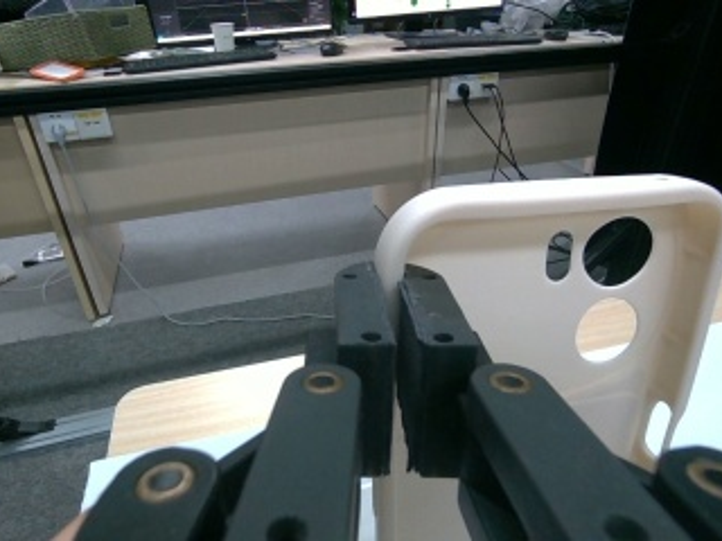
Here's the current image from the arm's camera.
Is the spot at pixel (138, 138) nearer to the camera than the spot at pixel (542, 73), or the other way round? Answer in a sentence.

Comparing the spot at pixel (542, 73) with the spot at pixel (138, 138), the nearer to the camera is the spot at pixel (138, 138).

distance camera the spot at pixel (113, 456)
I need it in metres. Answer in a sentence.

The camera is separated from the spot at pixel (113, 456) by 0.38 meters.

Compute the depth of the spot at pixel (102, 149) in camera coordinates. I need it in metres. Answer in a sentence.

From the viewpoint of this photo, the spot at pixel (102, 149) is 1.41 meters away.

How much distance separates the camera from the case @ (587, 294), in metres? Answer in a sentence.

In camera coordinates, the case @ (587, 294) has a depth of 0.17 meters.

From where this photo was taken, how far away is the spot at pixel (587, 143), in metres? Answer in a sentence.

The z-distance from the camera to the spot at pixel (587, 143) is 1.90 meters.

distance camera the spot at pixel (240, 249)
I need it in metres. Answer in a sentence.

The range from the camera to the spot at pixel (240, 249) is 2.04 meters.

